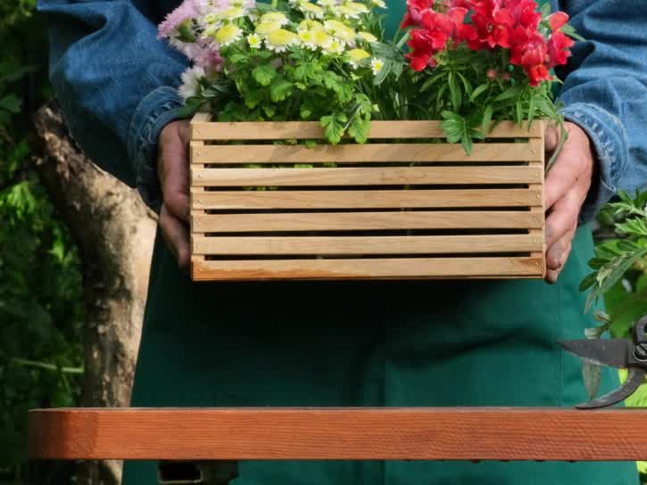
Quick one: depth of the wooden crate? In feet, please. Digits only. 6.1
Where along the depth axis is the wooden plank tabletop, counting from the camera? In feet, please. Digits only. 5.7
Compute the depth of the spot at pixel (426, 241) in camera coordinates. In feet, please. Digits only. 6.2
What's the z-distance of the spot at pixel (286, 49) from the camera? In feet, please. Digits only. 6.2
Tell me how far it is between the wooden crate located at (364, 201) and the spot at pixel (479, 365). In feet, please. Digits only. 0.8
How far is the spot at pixel (489, 49) from where the picture was taken? In feet, please. Digits only. 6.2
